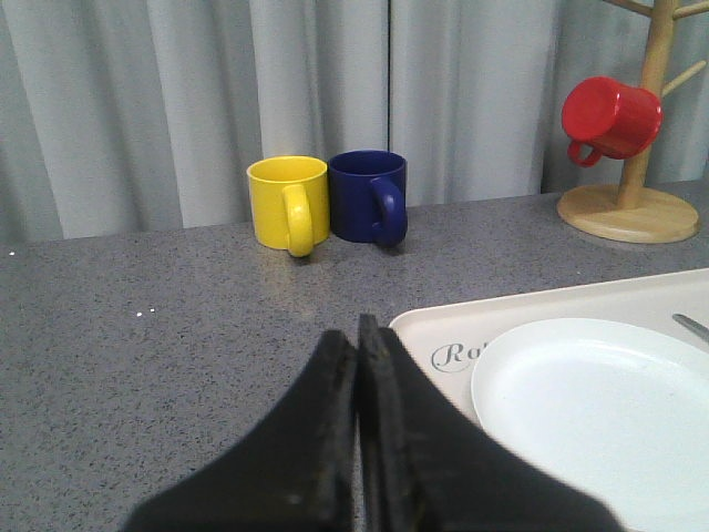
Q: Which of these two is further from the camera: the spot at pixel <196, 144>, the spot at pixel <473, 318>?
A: spot at pixel <196, 144>
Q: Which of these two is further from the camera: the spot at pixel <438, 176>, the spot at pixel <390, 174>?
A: spot at pixel <438, 176>
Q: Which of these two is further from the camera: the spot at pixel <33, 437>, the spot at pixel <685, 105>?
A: spot at pixel <685, 105>
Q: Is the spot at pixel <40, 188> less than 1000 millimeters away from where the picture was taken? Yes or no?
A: Yes.
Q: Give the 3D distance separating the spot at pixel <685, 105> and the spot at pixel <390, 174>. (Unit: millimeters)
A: 420
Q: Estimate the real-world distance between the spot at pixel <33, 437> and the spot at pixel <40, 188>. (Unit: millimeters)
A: 373
